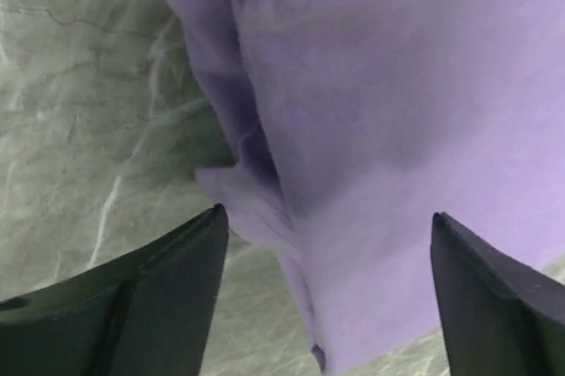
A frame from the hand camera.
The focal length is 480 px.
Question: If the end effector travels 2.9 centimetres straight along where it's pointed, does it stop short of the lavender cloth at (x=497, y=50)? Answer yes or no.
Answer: yes

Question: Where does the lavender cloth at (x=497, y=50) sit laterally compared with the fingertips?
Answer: right by 0.056 metres

